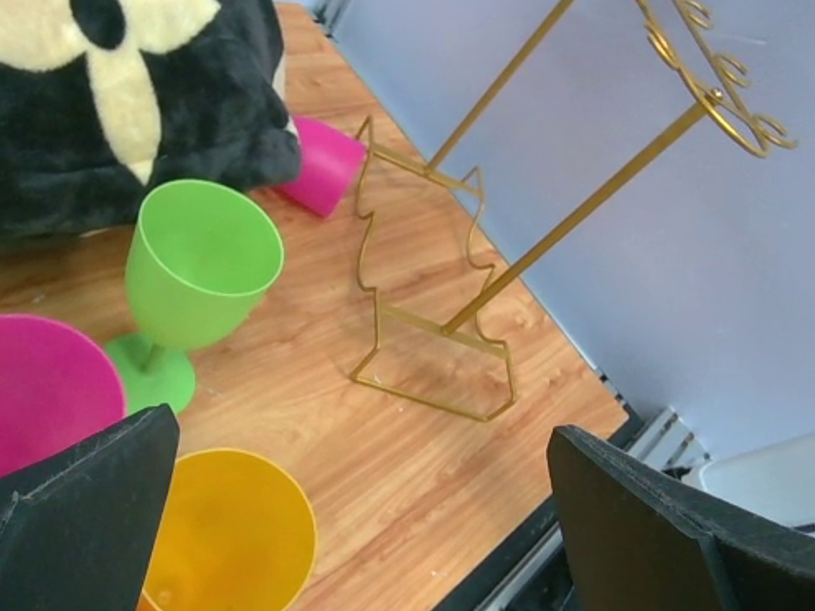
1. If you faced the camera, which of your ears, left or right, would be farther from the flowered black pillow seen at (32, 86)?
Left.
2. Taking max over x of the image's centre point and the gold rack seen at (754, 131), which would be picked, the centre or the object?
The object.
